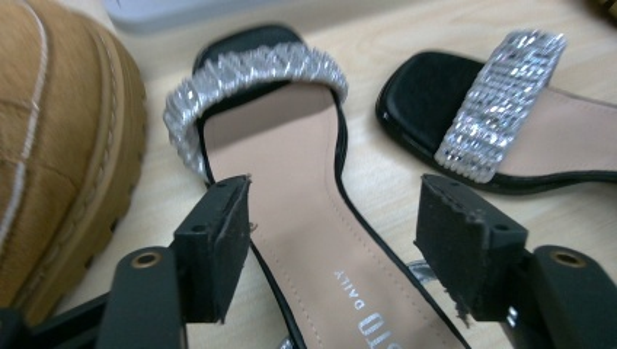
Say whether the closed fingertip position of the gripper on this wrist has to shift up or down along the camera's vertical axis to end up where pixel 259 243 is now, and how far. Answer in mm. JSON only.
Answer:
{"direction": "down", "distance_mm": 25}

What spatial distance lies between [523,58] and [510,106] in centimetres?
3.1

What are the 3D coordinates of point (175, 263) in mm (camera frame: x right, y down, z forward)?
(-26, 18, 63)

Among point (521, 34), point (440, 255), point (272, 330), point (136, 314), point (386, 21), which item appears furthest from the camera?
point (386, 21)

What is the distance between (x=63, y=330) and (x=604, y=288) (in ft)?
0.313

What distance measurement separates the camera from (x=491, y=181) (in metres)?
0.177

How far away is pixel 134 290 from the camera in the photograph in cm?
5.5

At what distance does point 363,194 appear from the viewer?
0.591ft

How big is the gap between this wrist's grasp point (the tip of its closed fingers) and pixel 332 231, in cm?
3.9

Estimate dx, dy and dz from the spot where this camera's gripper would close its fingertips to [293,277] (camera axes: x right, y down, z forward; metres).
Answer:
(-0.016, 0.037, 0.023)

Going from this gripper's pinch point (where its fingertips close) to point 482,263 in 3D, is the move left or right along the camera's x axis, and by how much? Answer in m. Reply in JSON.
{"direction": "right", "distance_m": 0.029}

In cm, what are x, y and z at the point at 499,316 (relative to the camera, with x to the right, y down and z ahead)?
(4.4, 3.3, 7.2)

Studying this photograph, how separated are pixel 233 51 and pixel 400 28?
0.127 metres

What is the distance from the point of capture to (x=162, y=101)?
0.649 feet

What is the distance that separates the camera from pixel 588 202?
186 millimetres

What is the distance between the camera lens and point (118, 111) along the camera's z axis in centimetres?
15.2

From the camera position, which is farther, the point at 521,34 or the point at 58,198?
the point at 521,34

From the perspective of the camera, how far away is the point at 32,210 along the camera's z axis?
0.361ft

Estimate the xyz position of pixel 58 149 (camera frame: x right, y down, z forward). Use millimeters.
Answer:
(-95, -10, 120)

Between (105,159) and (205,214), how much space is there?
3.90 inches

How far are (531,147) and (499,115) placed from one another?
4.7 centimetres

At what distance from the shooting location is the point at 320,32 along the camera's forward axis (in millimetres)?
229

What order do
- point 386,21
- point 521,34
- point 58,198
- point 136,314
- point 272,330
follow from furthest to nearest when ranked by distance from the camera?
point 386,21 → point 521,34 → point 272,330 → point 58,198 → point 136,314

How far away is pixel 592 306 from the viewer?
50 millimetres

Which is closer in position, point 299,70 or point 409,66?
point 299,70

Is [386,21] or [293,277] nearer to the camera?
[293,277]

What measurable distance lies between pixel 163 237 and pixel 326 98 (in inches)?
4.66
